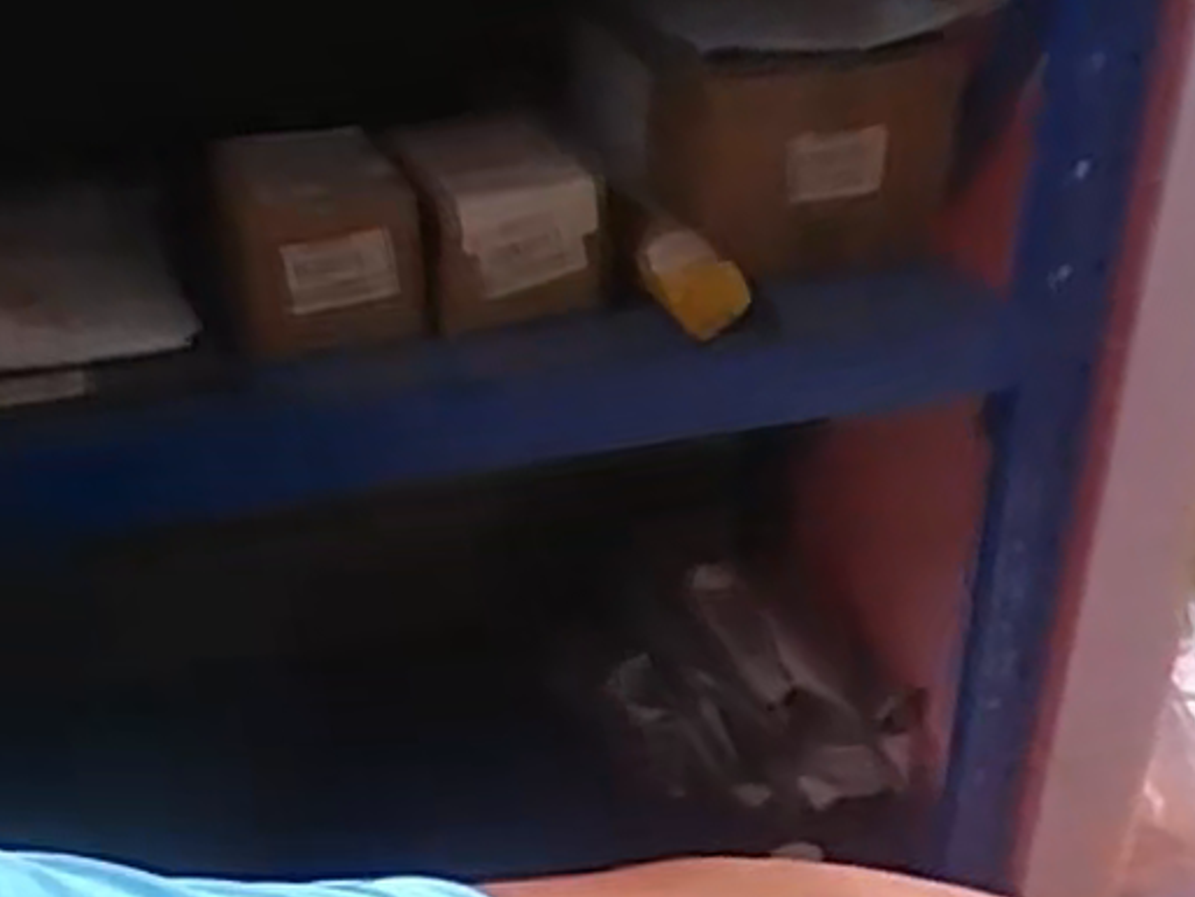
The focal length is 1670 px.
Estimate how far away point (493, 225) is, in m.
0.90
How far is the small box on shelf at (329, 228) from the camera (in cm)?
90.6
